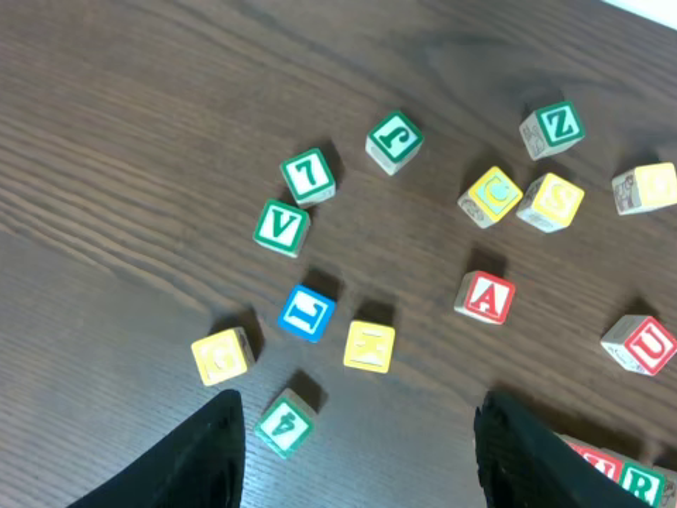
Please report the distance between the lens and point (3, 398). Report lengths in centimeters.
33.3
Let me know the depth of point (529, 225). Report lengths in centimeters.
34.5
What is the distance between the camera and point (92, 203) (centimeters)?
34.9
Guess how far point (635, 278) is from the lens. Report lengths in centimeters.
33.9
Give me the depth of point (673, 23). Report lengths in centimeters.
35.9
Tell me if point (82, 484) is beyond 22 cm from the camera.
Yep
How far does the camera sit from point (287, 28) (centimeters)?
36.4
